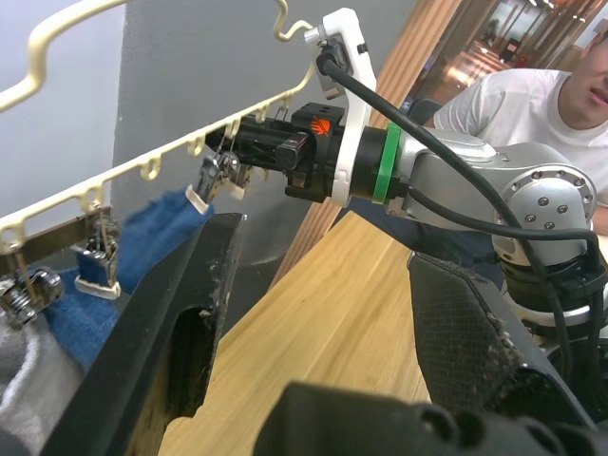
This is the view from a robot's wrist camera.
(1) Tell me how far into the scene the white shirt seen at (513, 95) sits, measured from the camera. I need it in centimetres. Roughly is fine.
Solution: Approximately 91 centimetres
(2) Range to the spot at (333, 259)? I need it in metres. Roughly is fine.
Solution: Approximately 0.63 metres
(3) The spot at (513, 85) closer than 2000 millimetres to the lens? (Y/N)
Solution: Y
